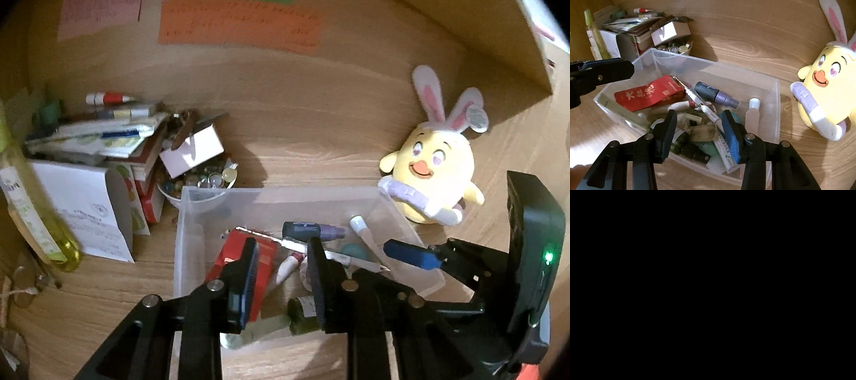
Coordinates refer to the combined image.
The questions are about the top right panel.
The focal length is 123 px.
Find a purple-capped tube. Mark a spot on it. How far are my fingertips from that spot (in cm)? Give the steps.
Where the fingertips would meet: at (699, 117), depth ~ 12.9 cm
Purple-capped tube: at (716, 95), depth ~ 21.8 cm
Forward = object depth - fingertip depth = 21.8 - 12.9 = 8.9 cm
Right of the fingertips ~ 3.2 cm
Down from the fingertips ~ -1.5 cm
Distance = sqrt(forward**2 + right**2 + down**2) = sqrt(8.9**2 + 3.2**2 + (-1.5)**2) = 9.6 cm
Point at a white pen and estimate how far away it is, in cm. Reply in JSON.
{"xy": [700, 104], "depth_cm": 19.9}
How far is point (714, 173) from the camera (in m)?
0.14
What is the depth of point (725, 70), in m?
0.20
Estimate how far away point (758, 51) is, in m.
0.27
